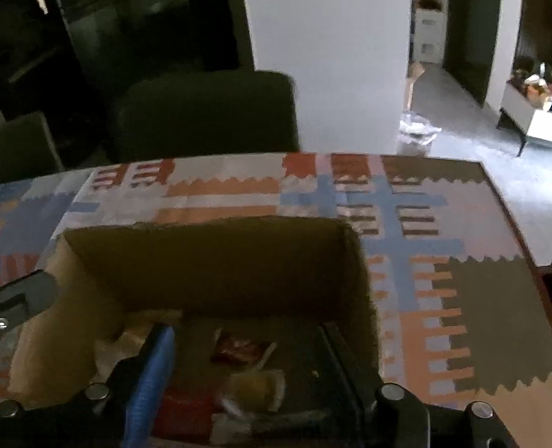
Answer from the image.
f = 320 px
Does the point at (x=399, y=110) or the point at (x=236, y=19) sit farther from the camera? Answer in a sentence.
The more distant is the point at (x=399, y=110).
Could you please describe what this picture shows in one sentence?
An open box holding a few small items, some of them red, sits on a table with a colourful patterned covering, with dark chairs behind it and gripper parts visible at the edges.
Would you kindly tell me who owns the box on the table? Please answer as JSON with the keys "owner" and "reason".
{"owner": null, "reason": "The photo can't show who owns the box."}
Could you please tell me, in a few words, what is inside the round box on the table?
The box is rectangular, holding small items.
